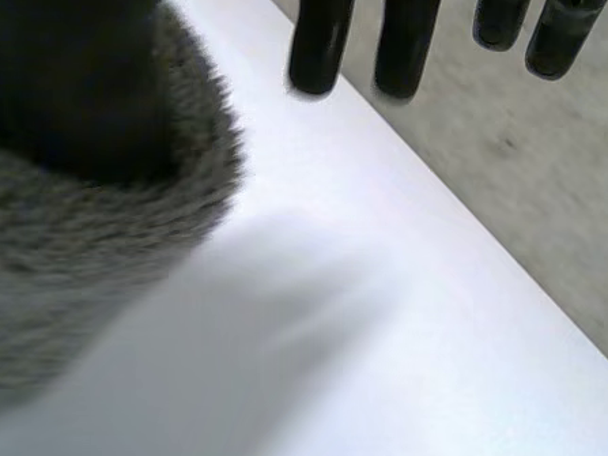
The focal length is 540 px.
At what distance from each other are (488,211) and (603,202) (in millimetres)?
107

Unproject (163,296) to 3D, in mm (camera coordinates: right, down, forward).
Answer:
(-82, 40, 326)

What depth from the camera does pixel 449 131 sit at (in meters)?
0.548

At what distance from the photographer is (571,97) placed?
1.572ft

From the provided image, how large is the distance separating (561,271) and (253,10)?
0.424 m

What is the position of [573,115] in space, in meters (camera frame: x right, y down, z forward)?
(0.253, -0.106, 0.482)

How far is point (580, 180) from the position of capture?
1.607 feet

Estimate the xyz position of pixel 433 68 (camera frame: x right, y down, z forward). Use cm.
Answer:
(13.6, -16.7, 54.6)

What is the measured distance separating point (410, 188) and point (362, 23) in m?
0.203

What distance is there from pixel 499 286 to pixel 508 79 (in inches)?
7.93

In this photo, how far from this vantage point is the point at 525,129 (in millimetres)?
507

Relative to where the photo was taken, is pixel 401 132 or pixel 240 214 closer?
pixel 240 214

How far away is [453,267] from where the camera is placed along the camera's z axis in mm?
465

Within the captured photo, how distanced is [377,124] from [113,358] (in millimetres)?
370

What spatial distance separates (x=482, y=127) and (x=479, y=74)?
5.3cm

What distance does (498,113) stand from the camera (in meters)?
0.518

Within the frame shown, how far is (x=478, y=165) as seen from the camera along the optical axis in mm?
539

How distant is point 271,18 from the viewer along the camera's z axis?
0.590 metres

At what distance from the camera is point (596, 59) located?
461 millimetres
